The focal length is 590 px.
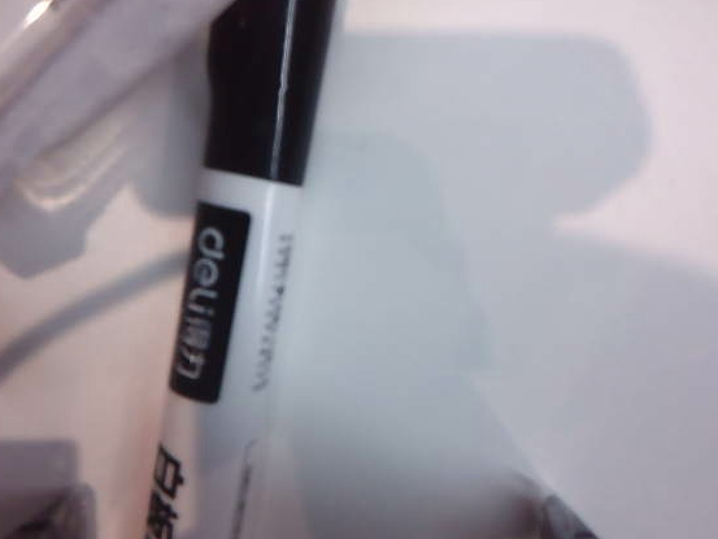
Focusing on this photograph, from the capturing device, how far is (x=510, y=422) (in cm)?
10.3

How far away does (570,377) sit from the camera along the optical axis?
0.336 feet

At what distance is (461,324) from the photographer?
0.329 ft

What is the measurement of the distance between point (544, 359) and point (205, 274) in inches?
2.30

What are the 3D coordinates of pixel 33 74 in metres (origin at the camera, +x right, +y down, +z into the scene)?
(-0.039, -0.023, 0.072)

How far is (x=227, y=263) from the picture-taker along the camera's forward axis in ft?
0.289

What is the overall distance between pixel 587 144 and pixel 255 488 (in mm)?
80

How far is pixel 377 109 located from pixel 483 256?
30 millimetres

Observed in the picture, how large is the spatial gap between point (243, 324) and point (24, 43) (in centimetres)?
4.6

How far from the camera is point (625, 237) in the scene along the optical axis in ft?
0.326

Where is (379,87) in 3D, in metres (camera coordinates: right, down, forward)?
(0.003, -0.029, 0.095)

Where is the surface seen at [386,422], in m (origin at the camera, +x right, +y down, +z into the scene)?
(0.005, 0.027, 0.102)

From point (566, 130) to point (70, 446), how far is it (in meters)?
0.098

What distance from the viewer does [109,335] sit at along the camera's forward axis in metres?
0.098

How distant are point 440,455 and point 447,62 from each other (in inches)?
2.60

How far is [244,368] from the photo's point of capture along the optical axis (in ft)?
0.301

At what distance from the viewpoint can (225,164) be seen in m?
0.087

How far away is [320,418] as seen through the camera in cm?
10.2
